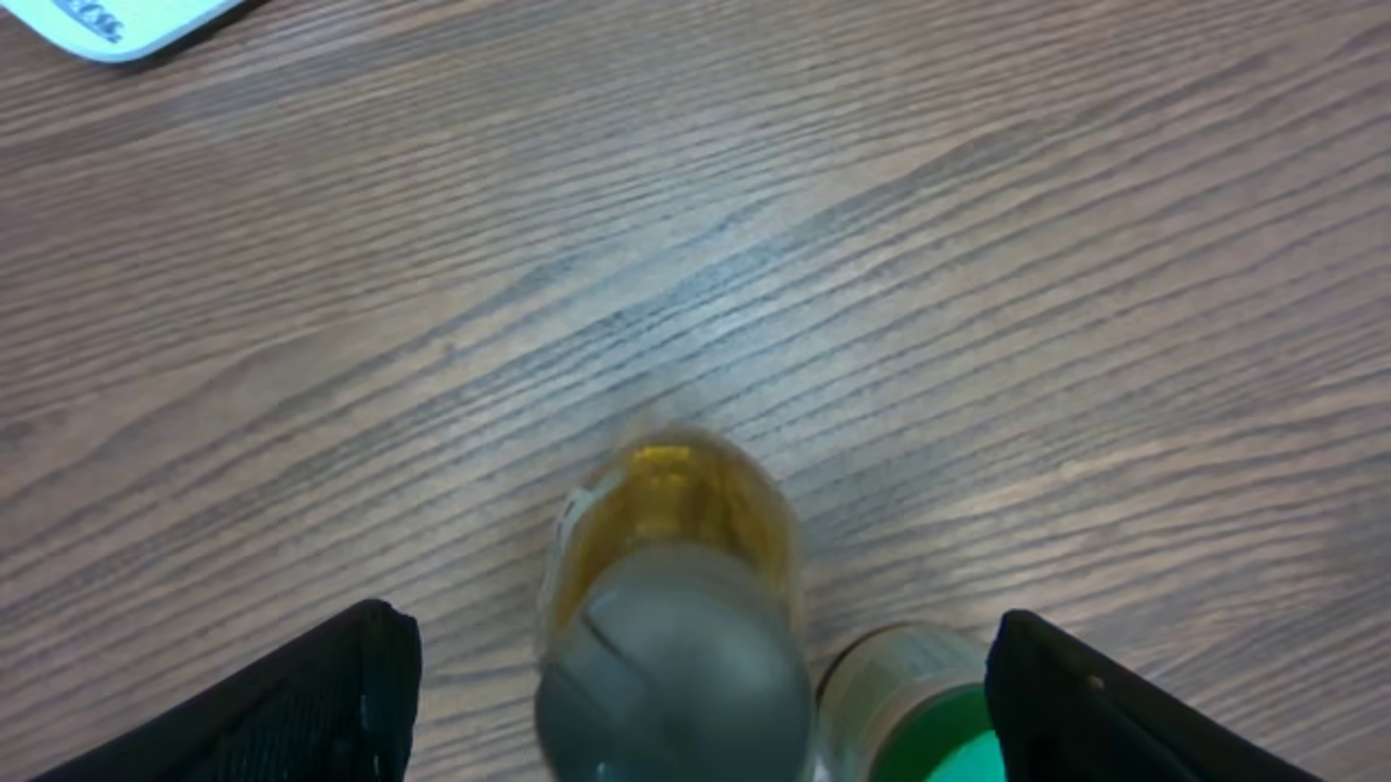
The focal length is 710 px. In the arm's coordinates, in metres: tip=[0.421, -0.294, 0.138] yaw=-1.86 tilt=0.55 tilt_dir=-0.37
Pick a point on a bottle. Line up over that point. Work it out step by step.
Bottle: at (674, 694)
Spot straight below the gripper: (690, 641)
Error right in the image ≈ -0.002 m
Error up in the image ≈ -0.003 m
Image right, in the arm's axes = (cos(yaw), sin(yaw)) = (cos(-1.86), sin(-1.86)) = (-0.285, -0.958)
Image up, in the arm's axes = (-sin(yaw), cos(yaw)) = (0.958, -0.285)
Move = error right · image right + error up · image up = -0.002 · (-0.285, -0.958) + (-0.003) · (0.958, -0.285) = (-0.002, 0.003) m
Target = tip + move = (0.421, -0.294) + (-0.002, 0.003) = (0.419, -0.291) m
Distance to move = √((-0.002)² + 0.003²) = 0.004 m
Already lined up (within 0.02 m)? 0.004 < 0.02, so yes
